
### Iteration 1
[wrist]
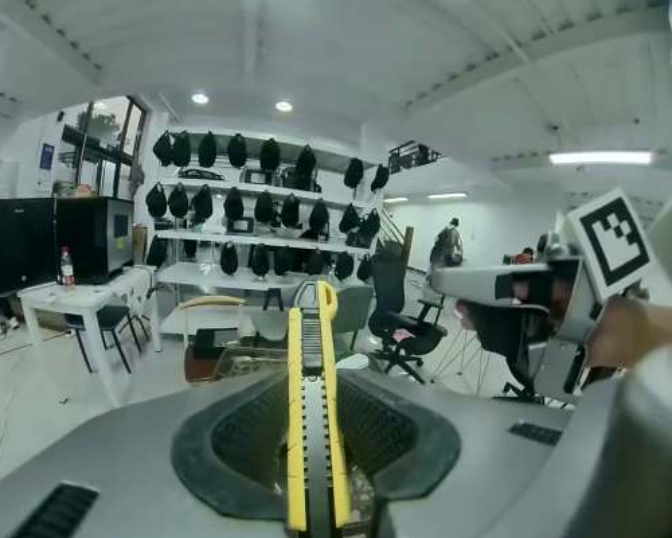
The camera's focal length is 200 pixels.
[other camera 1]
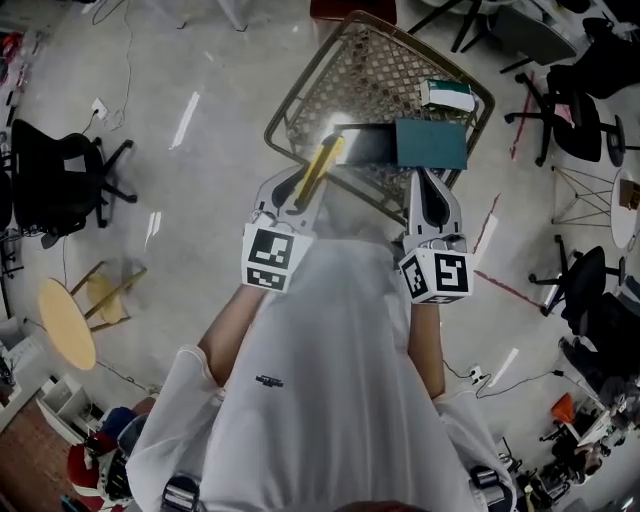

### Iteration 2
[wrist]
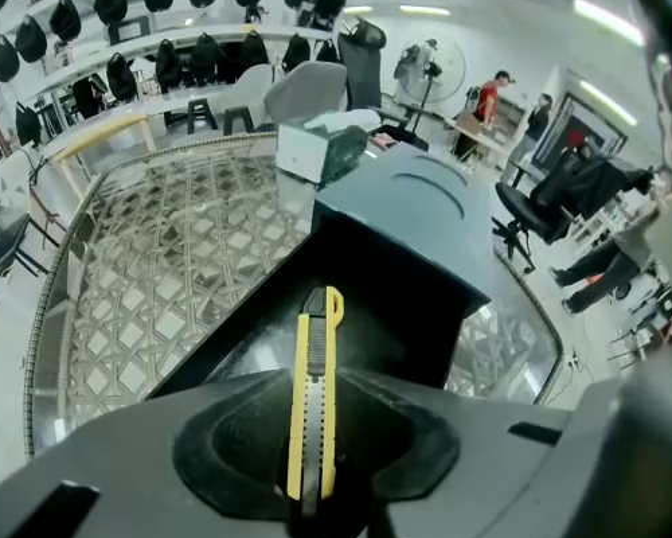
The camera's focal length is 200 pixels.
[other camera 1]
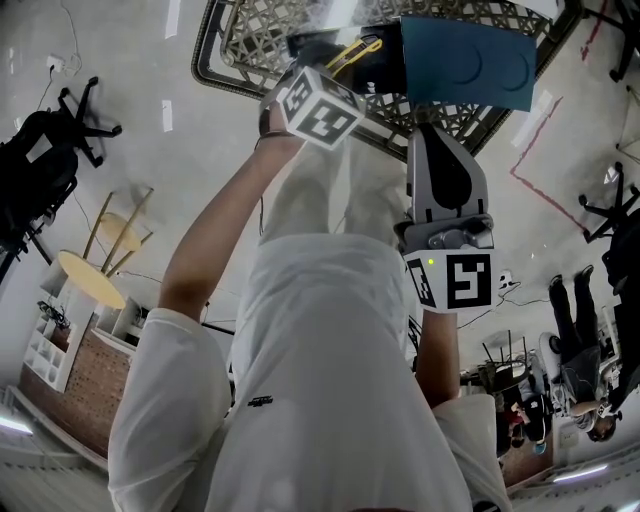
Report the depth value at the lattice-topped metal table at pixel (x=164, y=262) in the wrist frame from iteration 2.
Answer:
approx. 0.17 m
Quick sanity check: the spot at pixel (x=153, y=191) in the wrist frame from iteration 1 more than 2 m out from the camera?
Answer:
no
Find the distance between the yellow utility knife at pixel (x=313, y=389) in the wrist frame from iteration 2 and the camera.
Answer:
approx. 0.10 m
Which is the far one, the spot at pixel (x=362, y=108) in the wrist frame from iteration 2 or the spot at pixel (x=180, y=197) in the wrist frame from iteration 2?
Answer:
the spot at pixel (x=362, y=108) in the wrist frame from iteration 2
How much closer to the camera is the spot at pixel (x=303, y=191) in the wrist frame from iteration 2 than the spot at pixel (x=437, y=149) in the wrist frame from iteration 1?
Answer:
2.45 m
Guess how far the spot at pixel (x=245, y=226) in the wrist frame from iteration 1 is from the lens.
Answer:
approx. 1.59 m
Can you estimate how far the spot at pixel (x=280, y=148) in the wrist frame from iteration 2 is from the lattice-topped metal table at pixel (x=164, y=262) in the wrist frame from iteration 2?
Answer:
approx. 0.22 m
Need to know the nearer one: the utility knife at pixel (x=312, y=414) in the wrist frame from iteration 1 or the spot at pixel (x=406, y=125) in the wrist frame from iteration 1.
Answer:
the utility knife at pixel (x=312, y=414) in the wrist frame from iteration 1
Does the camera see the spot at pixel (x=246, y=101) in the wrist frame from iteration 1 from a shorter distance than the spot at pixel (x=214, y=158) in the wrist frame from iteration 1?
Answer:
no
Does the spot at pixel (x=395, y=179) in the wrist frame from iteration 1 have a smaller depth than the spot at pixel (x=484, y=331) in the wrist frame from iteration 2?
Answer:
no
